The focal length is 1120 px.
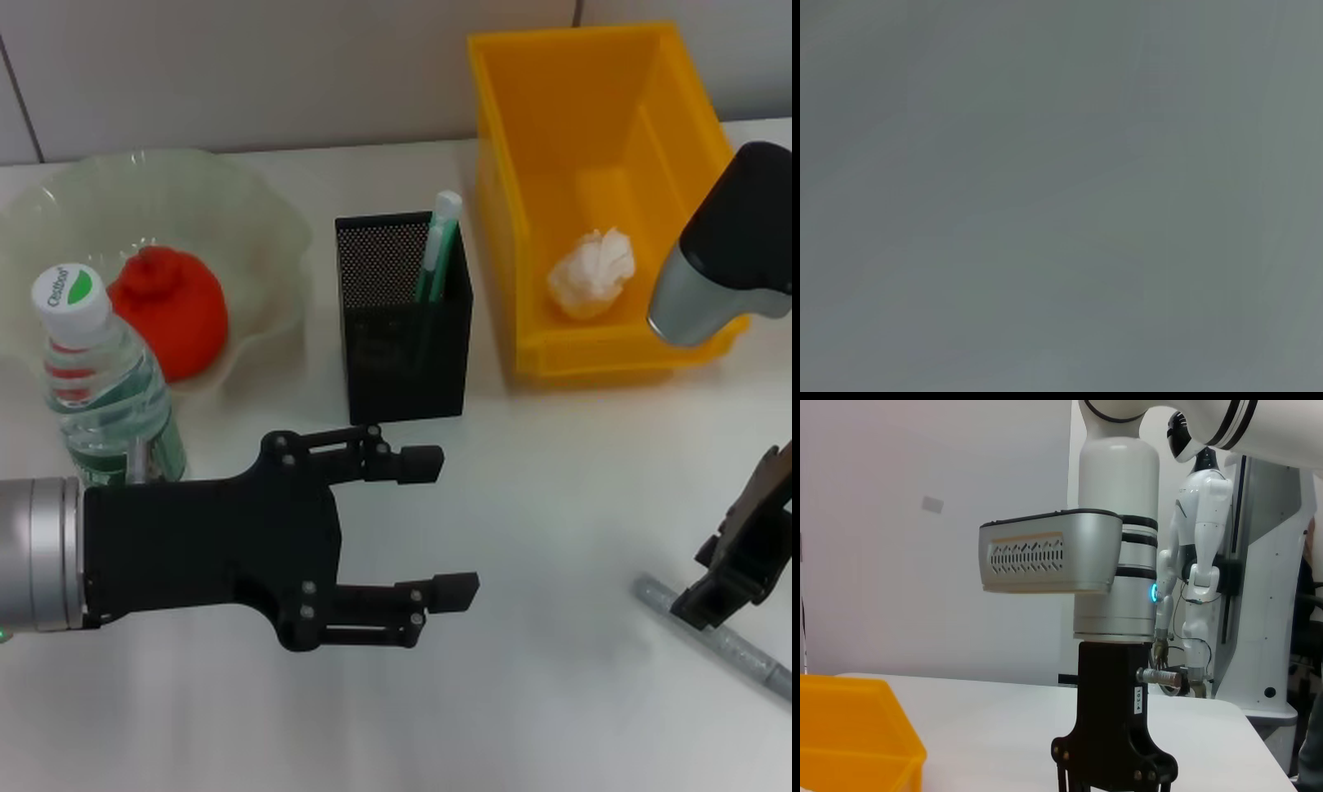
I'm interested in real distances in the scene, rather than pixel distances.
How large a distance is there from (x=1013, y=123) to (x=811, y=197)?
47 millimetres

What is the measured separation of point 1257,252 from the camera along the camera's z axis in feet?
0.730

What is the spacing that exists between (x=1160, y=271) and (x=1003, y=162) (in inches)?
1.63

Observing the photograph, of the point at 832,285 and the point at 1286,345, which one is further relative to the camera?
the point at 832,285

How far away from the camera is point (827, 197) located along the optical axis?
247mm

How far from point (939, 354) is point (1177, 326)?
50 mm

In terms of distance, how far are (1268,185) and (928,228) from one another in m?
0.072

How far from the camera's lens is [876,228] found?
0.797ft

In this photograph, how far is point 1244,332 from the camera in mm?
220

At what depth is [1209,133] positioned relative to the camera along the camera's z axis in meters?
0.229

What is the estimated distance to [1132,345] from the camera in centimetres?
22.5

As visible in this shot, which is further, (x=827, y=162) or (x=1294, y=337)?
(x=827, y=162)

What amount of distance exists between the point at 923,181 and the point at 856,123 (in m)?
0.021

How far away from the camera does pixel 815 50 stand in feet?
0.834

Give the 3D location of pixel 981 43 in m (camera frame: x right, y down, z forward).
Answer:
(-0.017, -0.033, 0.245)

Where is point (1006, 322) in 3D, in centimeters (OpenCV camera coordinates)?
(-1.1, 2.6, 23.2)

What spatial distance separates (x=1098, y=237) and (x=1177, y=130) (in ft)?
0.091

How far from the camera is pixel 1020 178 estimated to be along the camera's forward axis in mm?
237

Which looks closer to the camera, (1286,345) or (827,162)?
(1286,345)

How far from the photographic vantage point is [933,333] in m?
0.236

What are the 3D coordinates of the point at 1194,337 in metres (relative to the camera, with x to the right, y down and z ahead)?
(0.027, 0.028, 0.222)
